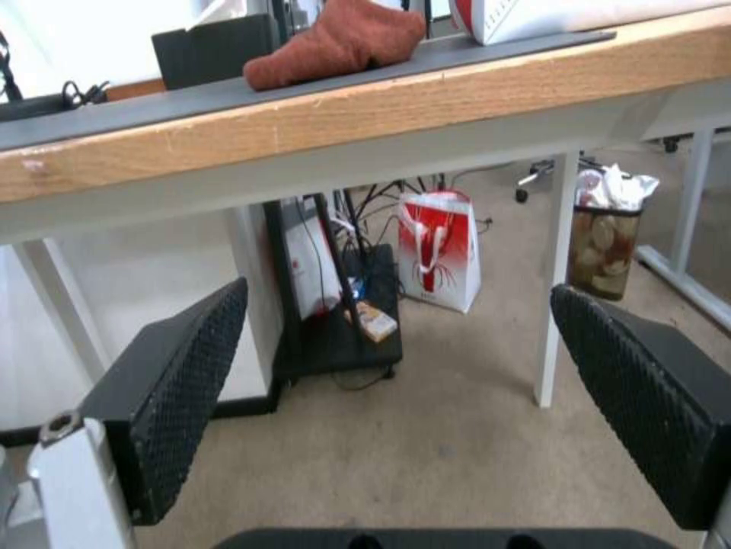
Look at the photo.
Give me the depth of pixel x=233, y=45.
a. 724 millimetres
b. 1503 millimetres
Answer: a. 724 millimetres
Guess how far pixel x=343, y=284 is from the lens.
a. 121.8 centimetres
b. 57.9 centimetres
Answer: a. 121.8 centimetres
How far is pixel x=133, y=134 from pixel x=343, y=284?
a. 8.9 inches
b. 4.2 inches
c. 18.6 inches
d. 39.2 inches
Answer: d. 39.2 inches
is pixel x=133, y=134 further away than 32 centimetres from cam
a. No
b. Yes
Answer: a. No
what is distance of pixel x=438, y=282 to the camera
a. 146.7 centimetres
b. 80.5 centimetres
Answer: a. 146.7 centimetres
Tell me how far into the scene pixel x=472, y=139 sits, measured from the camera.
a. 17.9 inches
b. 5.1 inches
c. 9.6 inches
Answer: c. 9.6 inches
